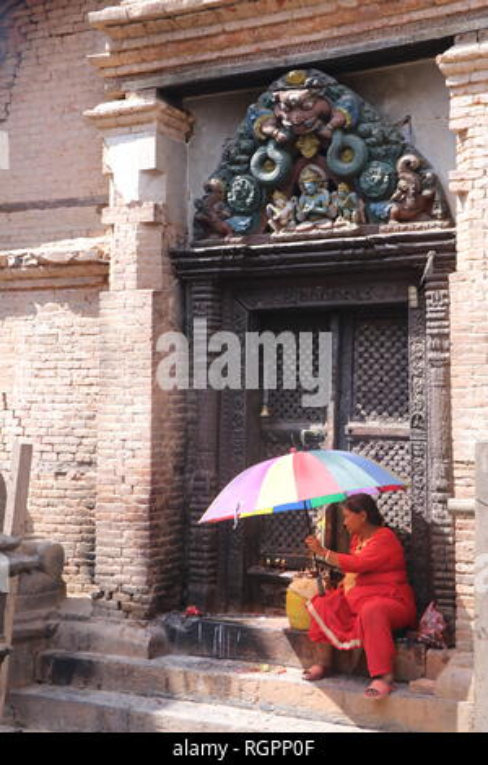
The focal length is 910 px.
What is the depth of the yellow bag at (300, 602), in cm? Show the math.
Edge pixels: (307, 575), (292, 629)
True size ≈ 39.4 cm
Size in pixels = √((307 − 292)² + (629 − 575)²) = 56 px
Depth = focal length × true size / size in pixels = 910 × 39.4 / 56 = 640.2 cm
